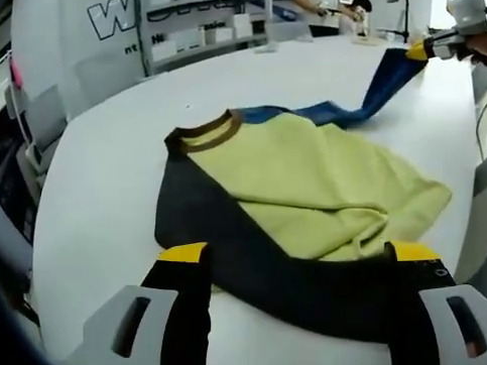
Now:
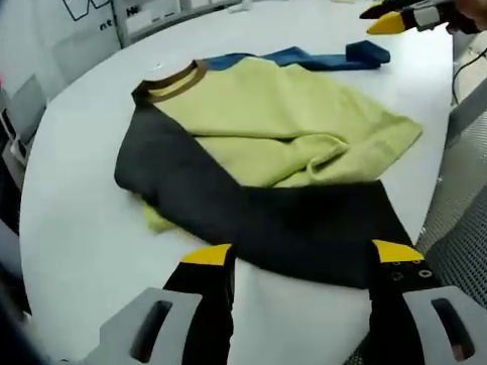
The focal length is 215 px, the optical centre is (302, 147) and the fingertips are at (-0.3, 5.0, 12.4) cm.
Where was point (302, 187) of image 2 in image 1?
[349, 261]
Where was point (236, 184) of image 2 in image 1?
[284, 254]
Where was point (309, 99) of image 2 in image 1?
[348, 166]
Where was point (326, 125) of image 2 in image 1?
[367, 196]
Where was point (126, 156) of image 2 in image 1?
[166, 213]
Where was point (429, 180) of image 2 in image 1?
[457, 242]
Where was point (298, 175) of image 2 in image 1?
[344, 249]
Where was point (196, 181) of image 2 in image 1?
[242, 248]
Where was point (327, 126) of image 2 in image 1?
[368, 197]
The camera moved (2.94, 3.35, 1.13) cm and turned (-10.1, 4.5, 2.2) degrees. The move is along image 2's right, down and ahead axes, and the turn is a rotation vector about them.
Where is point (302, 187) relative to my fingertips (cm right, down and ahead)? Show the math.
Match in image 1: (349, 261)
Lens distortion: too large to triangulate
Estimated depth ≈ 16.8 cm
Right of the camera = (x - centre x) × depth / focal length = (302 - 302) × 16.8 / 215 = 0.0 cm
Down from the camera = (y - centre y) × depth / focal length = (187 - 147) × 16.8 / 215 = 3.1 cm
Offset = (right, down, depth) - fingertips = (0.0, 3.1, 16.8) - (-0.3, 5.0, 12.4) = (0.3, -1.9, 4.4) cm
Would closing now pinch that exact spot? no
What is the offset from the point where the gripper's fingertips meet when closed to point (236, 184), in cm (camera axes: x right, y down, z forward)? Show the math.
Match in image 1: (284, 254)
Lens distortion: noticeable, but triangulation still works here
Corrected for the turn = (284, 254) rotated by (10.1, -4.5, -2.2) degrees = (272, 212)
Disparity in x = 272 - 236 = 36 px
Pixels from centre = 272 - 302 = -30 px
Depth = (focal length × move right - pixels from centre × move ahead) / disparity = (215 × 2.94 - (-30) × 1.13) / 36 = (632.1 - (-33.9)) / 36 = 666 / 36 = 18.5 cm
Right of the camera ≈ -5.9 cm
Down from the camera ≈ 3.3 cm
Offset = (right, down, depth) - fingertips = (-5.9, 3.3, 18.5) - (-0.3, 5.0, 12.4) = (-5.6, -1.7, 6.1) cm
Would closing now pinch that exact spot? no
